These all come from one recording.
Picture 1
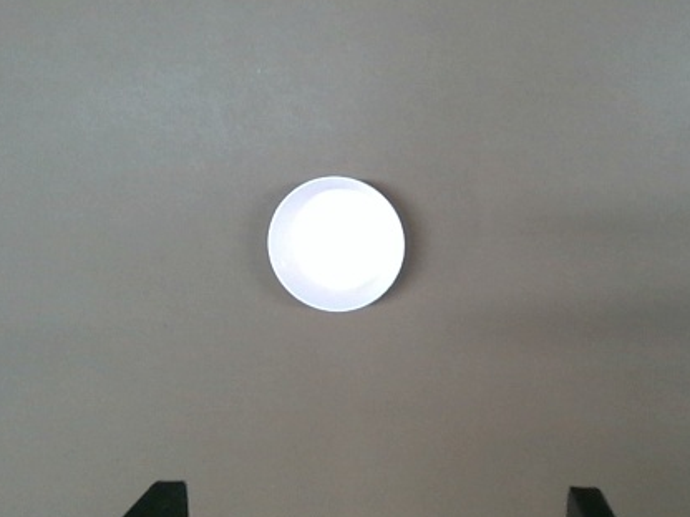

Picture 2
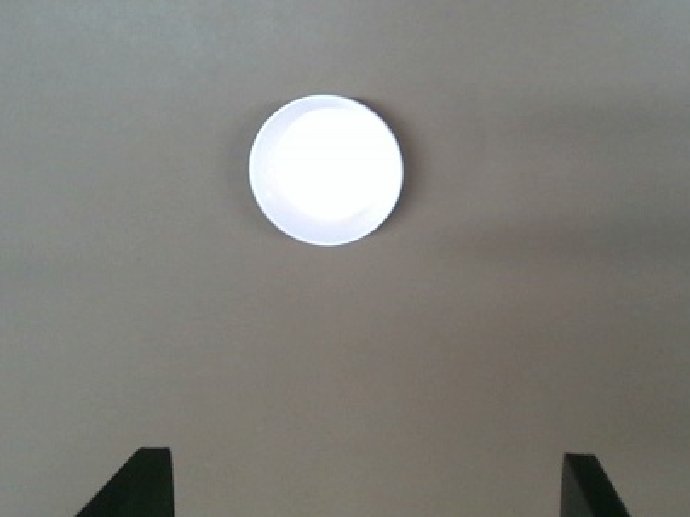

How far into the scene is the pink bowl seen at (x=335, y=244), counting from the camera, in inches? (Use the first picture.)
23.6
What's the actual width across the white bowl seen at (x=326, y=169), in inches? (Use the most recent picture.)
5.0
